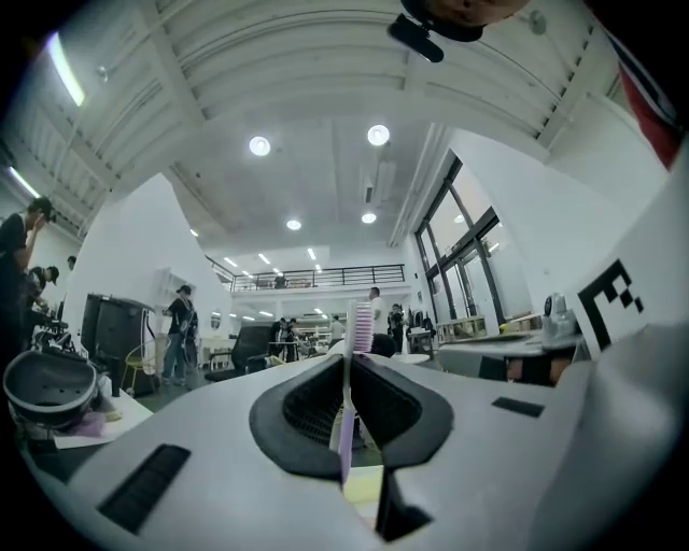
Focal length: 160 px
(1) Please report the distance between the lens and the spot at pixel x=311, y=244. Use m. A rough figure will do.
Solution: The spot at pixel x=311, y=244 sits 6.90 m from the camera.
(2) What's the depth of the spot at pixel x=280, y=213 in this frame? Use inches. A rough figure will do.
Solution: The z-distance from the camera to the spot at pixel x=280, y=213 is 218 in.
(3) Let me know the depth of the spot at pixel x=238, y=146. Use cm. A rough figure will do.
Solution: The camera is separated from the spot at pixel x=238, y=146 by 314 cm.
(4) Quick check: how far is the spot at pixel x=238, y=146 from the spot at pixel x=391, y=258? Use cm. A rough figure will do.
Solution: The direct distance between the spot at pixel x=238, y=146 and the spot at pixel x=391, y=258 works out to 646 cm.
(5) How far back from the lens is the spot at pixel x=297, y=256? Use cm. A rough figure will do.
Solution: Relative to the camera, the spot at pixel x=297, y=256 sits at a depth of 678 cm.
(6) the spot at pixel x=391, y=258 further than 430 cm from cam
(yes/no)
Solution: yes
